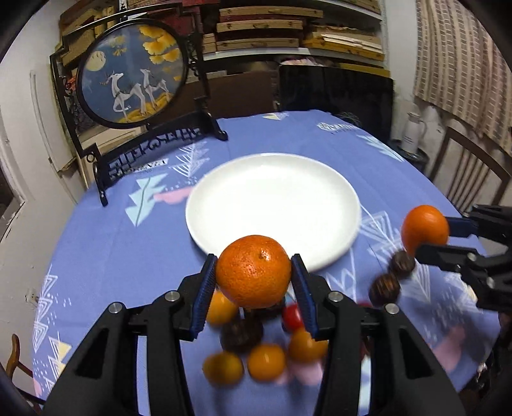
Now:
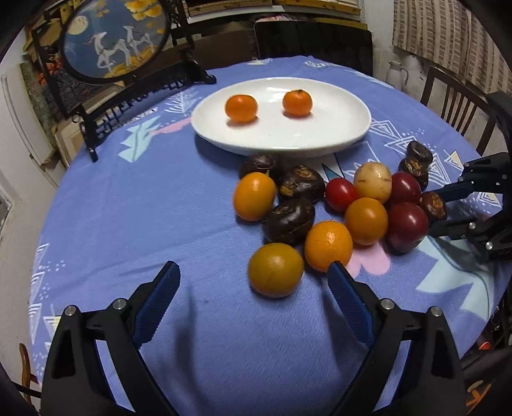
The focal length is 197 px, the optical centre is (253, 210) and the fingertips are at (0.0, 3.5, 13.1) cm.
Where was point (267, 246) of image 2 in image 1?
[219, 355]
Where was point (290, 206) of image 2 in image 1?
[242, 331]
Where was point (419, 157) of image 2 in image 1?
[399, 270]
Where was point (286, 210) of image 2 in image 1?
[238, 333]
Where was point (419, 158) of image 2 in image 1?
[398, 272]
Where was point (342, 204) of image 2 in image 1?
[293, 327]
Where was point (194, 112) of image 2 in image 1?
[193, 191]
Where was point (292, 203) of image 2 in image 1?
[246, 327]
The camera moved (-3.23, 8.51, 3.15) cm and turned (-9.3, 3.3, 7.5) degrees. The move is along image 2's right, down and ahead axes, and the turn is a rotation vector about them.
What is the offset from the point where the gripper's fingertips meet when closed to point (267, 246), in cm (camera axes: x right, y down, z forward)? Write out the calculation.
Same point in image 1: (219, 355)
Lens distortion: too large to triangulate
Estimated depth: about 12.2 cm
Right of the camera = (x - centre x) * depth / focal length = (267 - 253) * 12.2 / 197 = 0.9 cm
Down from the camera = (y - centre y) * depth / focal length = (246 - 210) * 12.2 / 197 = 2.2 cm
Offset = (right, down, depth) - fingertips = (0.9, 2.2, 12.2) - (0.0, 3.5, 13.1) = (0.9, -1.3, -0.9) cm
If I closed now, would that point be between the fingertips? maybe
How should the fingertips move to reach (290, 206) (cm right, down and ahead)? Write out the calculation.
Same point in image 1: (242, 331)
Lens distortion: too large to triangulate
Estimated depth: about 13.7 cm
Right of the camera = (x - centre x) * depth / focal length = (290 - 253) * 13.7 / 197 = 2.6 cm
Down from the camera = (y - centre y) * depth / focal length = (206 - 210) * 13.7 / 197 = -0.3 cm
Offset = (right, down, depth) - fingertips = (2.6, -0.3, 13.7) - (0.0, 3.5, 13.1) = (2.6, -3.8, 0.6) cm
If I closed now, would that point be between the fingertips? no
